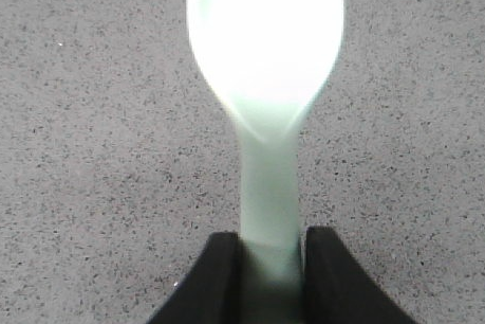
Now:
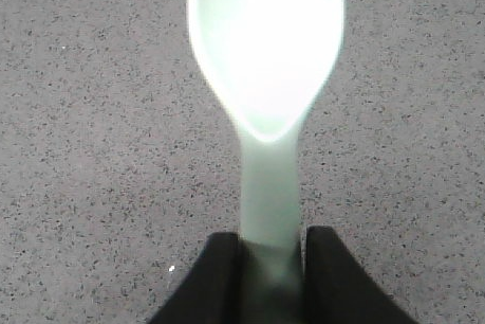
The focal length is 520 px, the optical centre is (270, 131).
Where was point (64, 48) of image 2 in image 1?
[61, 45]
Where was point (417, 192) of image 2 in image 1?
[436, 205]
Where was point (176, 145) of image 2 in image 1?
[181, 152]
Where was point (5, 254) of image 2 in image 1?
[1, 266]
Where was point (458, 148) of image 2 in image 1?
[480, 159]
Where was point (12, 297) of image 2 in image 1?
[7, 312]
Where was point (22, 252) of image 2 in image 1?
[18, 264]
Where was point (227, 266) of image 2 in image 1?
on the gripper
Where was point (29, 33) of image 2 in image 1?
[23, 28]
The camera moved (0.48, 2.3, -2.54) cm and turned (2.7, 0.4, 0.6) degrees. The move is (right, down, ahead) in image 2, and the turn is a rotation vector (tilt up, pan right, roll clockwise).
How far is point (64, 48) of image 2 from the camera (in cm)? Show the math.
Match in image 1: (61, 45)
Lens distortion: small
Corrected for the turn = (61, 45) rotated by (-2.7, -0.4, -0.6) degrees = (57, 72)
Shift in y = 72 - 48 = 24 px
Pixels from centre = 72 - 131 = -59 px
Depth = (focal length * move down - pixels from centre * move ahead) / shift = (520 * 2.3 - (-59) * (-2.54)) / 24 = (1196 - 149.86) / 24 = 1046.14 / 24 = 43.6 cm
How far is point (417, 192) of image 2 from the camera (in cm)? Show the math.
Match in image 1: (436, 205)
Lens distortion: small
Corrected for the turn = (436, 205) rotated by (-2.7, -0.4, -0.6) degrees = (434, 228)
Shift in y = 228 - 192 = 36 px
Pixels from centre = 228 - 131 = 97 px
Depth = (focal length * move down - pixels from centre * move ahead) / shift = (520 * 2.3 - 97 * (-2.54)) / 36 = (1196 - (-246.38)) / 36 = 1442.38 / 36 = 40.1 cm
